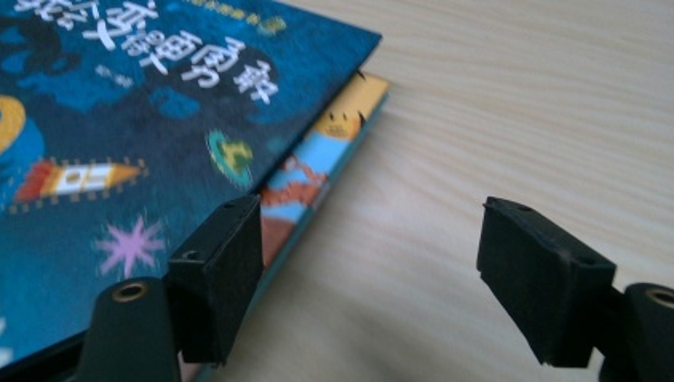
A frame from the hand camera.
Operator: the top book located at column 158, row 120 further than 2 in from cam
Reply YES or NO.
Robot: YES
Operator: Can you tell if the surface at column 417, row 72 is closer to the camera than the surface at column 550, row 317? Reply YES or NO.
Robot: NO
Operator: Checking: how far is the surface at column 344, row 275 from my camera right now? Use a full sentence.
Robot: The range from the camera to the surface at column 344, row 275 is 5.8 in.
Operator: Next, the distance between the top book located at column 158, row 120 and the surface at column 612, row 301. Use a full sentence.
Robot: In the real scene, the top book located at column 158, row 120 and the surface at column 612, row 301 are separated by 5.4 in, point to point.
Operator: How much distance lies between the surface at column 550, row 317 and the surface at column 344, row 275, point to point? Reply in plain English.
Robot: Straight-line distance, the surface at column 550, row 317 to the surface at column 344, row 275: 3.5 in.
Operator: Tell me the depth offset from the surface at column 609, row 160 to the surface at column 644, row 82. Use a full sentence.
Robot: The additional distance from the camera to the surface at column 644, row 82, beyond the surface at column 609, row 160, is 1.2 in.
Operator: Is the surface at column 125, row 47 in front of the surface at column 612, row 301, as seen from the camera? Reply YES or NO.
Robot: NO
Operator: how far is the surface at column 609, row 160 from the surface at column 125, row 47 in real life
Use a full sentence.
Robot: The direct distance between the surface at column 125, row 47 and the surface at column 609, row 160 works out to 9.6 in.
